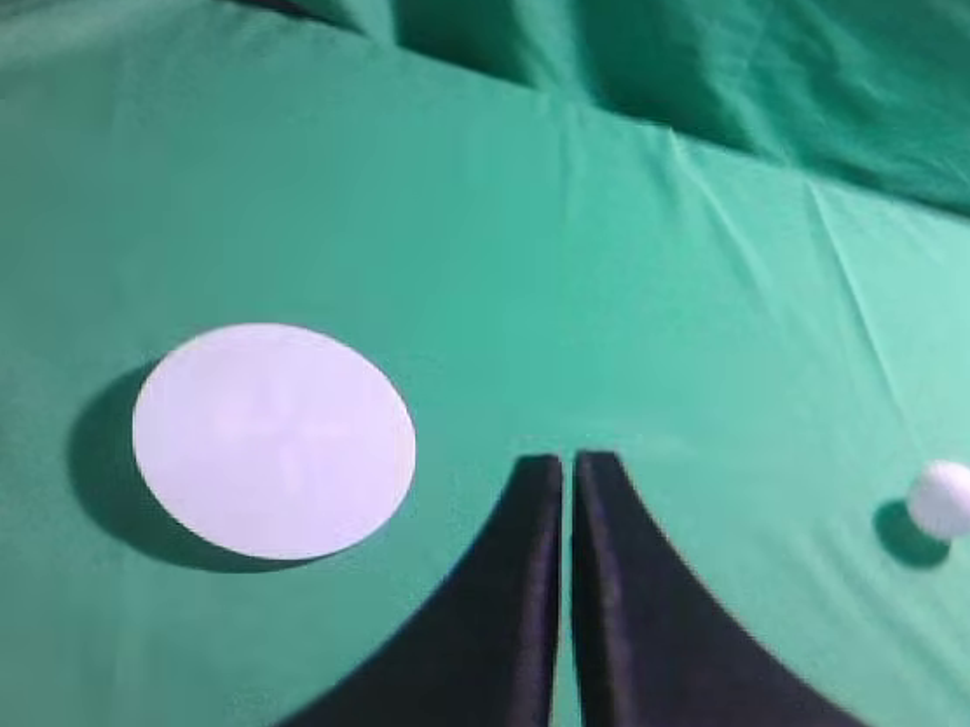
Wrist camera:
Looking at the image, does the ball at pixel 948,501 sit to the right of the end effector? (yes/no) yes
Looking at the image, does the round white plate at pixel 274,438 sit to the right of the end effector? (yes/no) no
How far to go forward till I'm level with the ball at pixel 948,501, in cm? 26.8 cm
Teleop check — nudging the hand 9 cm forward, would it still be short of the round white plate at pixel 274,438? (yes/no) yes
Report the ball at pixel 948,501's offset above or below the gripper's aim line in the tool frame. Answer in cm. 18.1 cm down
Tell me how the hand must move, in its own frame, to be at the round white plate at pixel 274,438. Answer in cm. 12.5 cm to the left, 11.7 cm down and 21.9 cm forward
